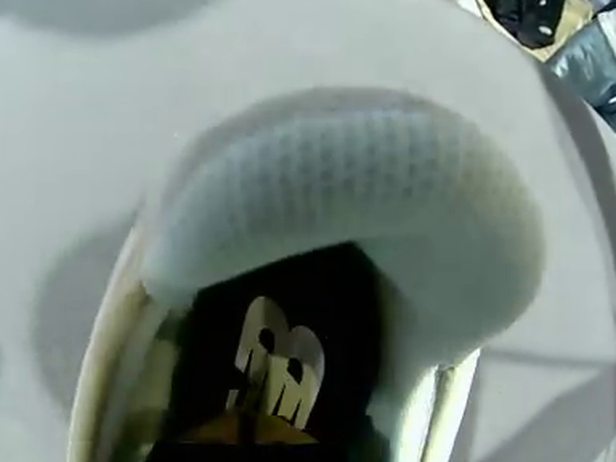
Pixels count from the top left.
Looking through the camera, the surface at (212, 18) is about 16.4 cm away.
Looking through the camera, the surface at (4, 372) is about 9.8 cm away.
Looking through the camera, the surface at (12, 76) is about 12.6 cm away.
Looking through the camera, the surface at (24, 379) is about 10.1 cm away.
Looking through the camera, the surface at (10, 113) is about 12.3 cm away.
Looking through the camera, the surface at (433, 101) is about 18.8 cm away.
